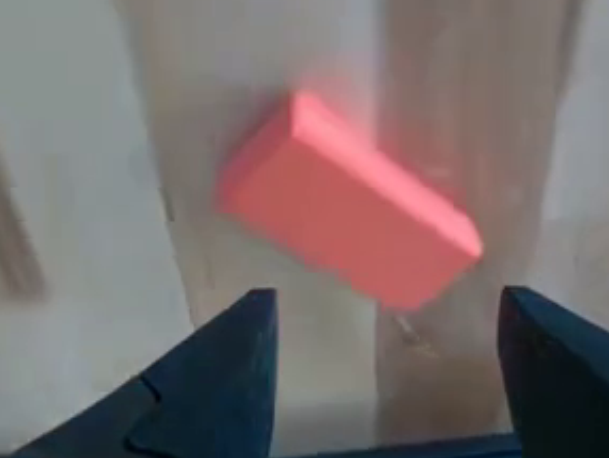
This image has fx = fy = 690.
Query: gripper aperture needed for the red block @ (314,188)? Use a full sentence.
Result: The real-world width of the red block @ (314,188) is close to 3.2 cm.
Query: How far away does the red block @ (314,188) sit from the point where this was shot? Use a full sentence.
Result: The distance between the lens and the red block @ (314,188) is 15.6 cm.
